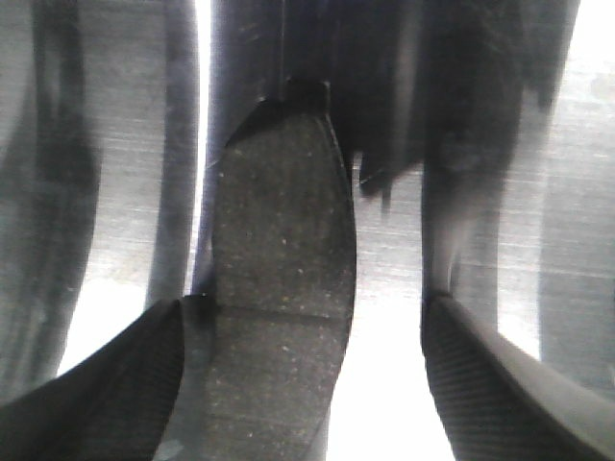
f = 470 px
the spot at (312, 40) camera range	10.8 cm
distance camera to the spot at (536, 242)	11.6 cm
range to the spot at (491, 310)	12.2 cm
measured distance the spot at (491, 310) to the spot at (536, 242)	2.1 cm
